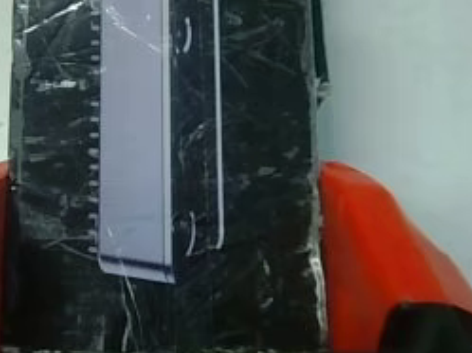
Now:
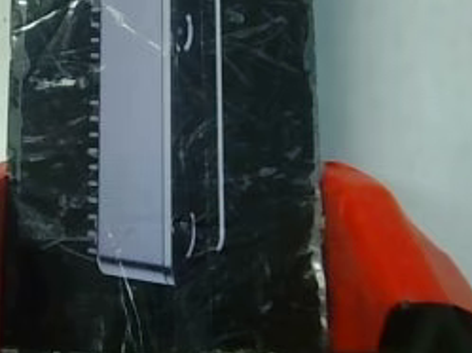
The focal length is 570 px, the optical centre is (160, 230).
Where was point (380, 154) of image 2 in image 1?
[379, 57]
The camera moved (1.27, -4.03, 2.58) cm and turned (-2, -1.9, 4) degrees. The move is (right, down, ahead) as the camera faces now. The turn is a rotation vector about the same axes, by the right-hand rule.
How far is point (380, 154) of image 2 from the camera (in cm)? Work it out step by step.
Same point in image 1: (379, 57)
Lens distortion: small
Without the rotation = (379, 57) rotated by (2, 1.9, -4) degrees = (390, 17)
Parallax in y = 17 − 154 = -137 px
Pixels from centre = 17 − 230 = -213 px
Depth = (focal length × move down − pixels from centre × move ahead) ÷ parallax = (570 × (-4.03) − (-213) × 2.58) ÷ (-137) = (-2297.1 − (-549.54)) ÷ (-137) = -1747.56 ÷ (-137) = 12.8 cm
